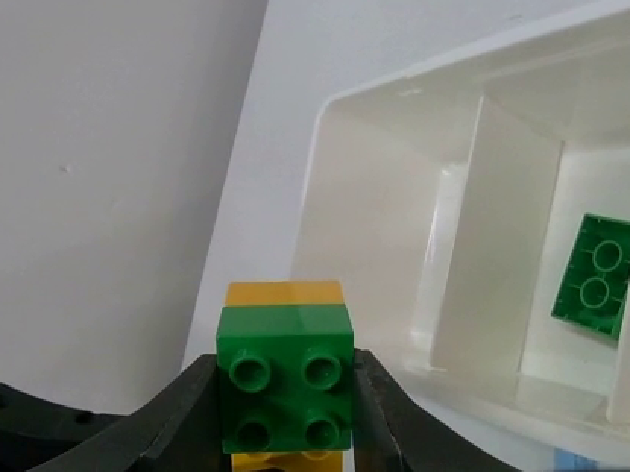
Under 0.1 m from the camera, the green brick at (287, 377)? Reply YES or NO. NO.
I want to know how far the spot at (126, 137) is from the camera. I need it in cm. About 71.4 cm.
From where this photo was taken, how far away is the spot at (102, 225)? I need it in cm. About 71.0 cm.
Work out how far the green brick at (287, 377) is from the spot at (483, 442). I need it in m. About 0.213 m.
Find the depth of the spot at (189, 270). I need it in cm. About 76.9 cm.
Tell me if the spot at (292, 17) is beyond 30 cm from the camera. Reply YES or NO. YES.
